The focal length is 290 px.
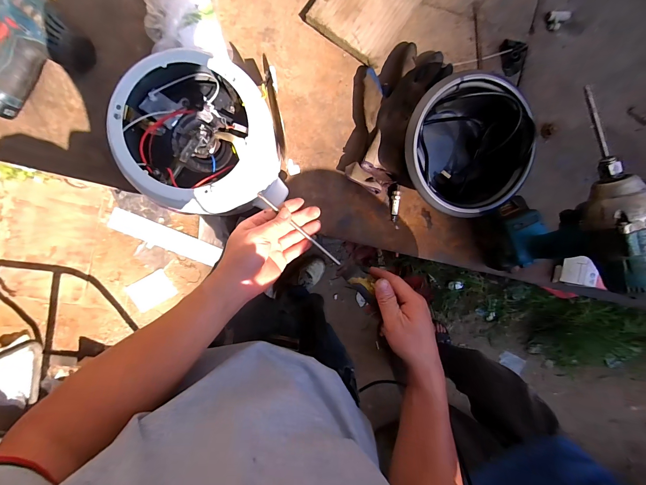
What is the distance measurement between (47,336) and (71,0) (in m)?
1.39

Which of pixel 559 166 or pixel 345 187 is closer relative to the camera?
pixel 345 187

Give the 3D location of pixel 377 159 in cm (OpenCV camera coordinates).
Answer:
(9.0, -13.6, 47.8)

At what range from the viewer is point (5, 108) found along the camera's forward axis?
434 millimetres

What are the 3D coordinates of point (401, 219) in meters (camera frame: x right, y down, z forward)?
(0.139, -0.041, 0.517)

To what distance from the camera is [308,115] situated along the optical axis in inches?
19.52

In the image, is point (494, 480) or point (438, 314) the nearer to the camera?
point (494, 480)

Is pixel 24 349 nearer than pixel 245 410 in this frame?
No

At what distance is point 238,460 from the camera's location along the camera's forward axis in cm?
24.7

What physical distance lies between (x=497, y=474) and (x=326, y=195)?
2.188 feet

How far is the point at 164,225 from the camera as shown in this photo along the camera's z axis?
4.231 ft

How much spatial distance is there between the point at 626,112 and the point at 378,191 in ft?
1.62

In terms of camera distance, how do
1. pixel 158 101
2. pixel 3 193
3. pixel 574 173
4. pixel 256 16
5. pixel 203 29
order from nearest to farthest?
pixel 158 101
pixel 203 29
pixel 256 16
pixel 574 173
pixel 3 193

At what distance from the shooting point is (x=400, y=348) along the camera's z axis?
36.1 cm

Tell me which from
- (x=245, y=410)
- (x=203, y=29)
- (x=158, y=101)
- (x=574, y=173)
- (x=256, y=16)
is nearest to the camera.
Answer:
(x=245, y=410)

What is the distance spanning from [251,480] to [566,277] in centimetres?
60.2

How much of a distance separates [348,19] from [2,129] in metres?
0.57

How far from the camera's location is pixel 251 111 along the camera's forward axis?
0.34 meters

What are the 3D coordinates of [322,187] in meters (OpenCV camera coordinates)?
(-0.001, -0.095, 0.504)

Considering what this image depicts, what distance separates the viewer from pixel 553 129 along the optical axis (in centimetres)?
51.4

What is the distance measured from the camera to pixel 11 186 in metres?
1.18

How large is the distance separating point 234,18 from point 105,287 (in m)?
1.30

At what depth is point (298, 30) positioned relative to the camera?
480 millimetres
